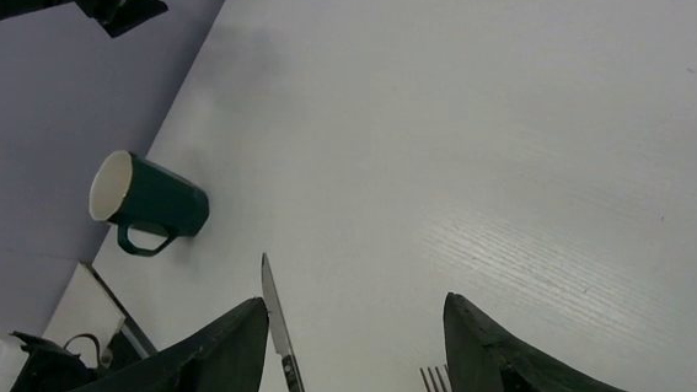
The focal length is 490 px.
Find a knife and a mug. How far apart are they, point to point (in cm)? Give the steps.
Knife: pixel (278, 329), depth ~ 47.1 cm
Mug: pixel (137, 194), depth ~ 51.0 cm
Difference in the image plane ~ 20.7 cm
Depth difference = 51.0 - 47.1 = 3.9 cm
Distance = sqrt(difference in the image plane**2 + depth difference**2) = sqrt(20.7**2 + 3.9**2) = 21.1 cm
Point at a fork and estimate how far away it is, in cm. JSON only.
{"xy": [437, 380], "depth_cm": 36.6}
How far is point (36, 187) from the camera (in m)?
0.68
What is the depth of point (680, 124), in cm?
31.4
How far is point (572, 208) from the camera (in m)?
0.34
